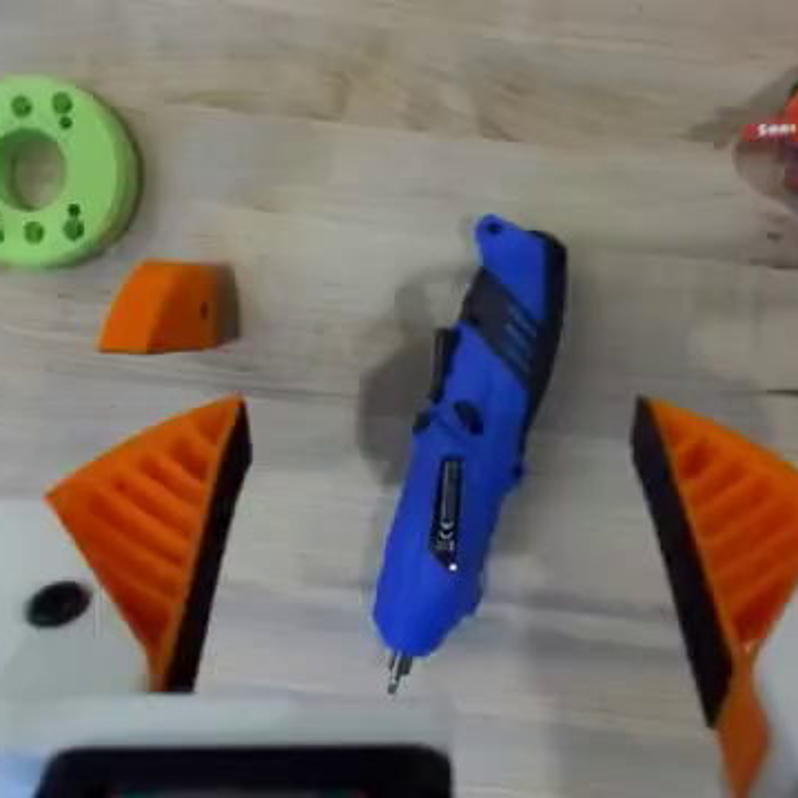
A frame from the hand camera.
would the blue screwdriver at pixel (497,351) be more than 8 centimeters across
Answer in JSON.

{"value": false}

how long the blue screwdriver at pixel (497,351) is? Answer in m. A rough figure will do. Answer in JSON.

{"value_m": 0.20}

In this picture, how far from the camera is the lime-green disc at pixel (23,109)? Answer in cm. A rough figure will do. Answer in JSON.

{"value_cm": 37}

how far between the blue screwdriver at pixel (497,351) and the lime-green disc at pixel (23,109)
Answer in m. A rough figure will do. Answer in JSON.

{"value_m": 0.25}

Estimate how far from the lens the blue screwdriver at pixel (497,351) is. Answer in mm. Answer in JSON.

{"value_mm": 356}

